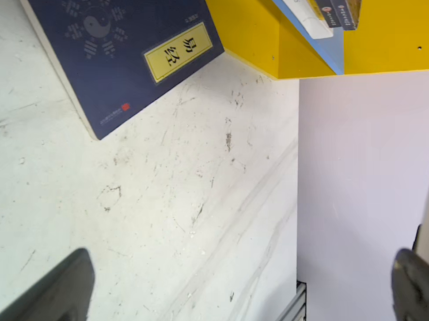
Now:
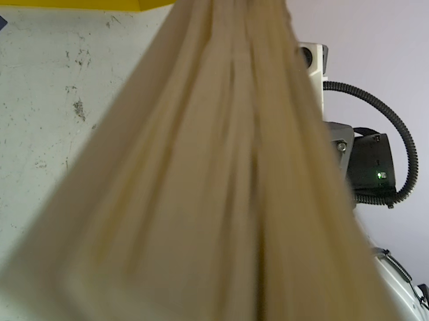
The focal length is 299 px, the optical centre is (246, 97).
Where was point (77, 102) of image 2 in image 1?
[229, 134]
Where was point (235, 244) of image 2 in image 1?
moved
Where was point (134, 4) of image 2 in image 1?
[276, 71]
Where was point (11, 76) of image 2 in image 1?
[202, 94]
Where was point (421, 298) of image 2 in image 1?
out of view
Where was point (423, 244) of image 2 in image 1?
out of view
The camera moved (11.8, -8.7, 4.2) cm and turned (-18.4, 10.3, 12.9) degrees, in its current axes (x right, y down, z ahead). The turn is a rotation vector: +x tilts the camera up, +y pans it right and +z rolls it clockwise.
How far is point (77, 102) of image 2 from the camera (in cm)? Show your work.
Same point in image 1: (229, 134)
Lens distortion: small
Corrected for the turn = (229, 134) rotated by (18.4, -10.3, -12.9) degrees = (171, 47)
Disparity in x = 171 - 77 = 94 px
Pixels from centre = 171 - 246 = -75 px
Depth = (focal length * move right - pixels from centre * move ahead) / disparity = (299 * 11.8 - (-75) * 4.2) / 94 = (3528.2 - (-315)) / 94 = 3843.2 / 94 = 40.9 cm
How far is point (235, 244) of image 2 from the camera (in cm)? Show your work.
Same point in image 1: it moved, so can't triangulate
Estimated depth ≈ 8.0 cm
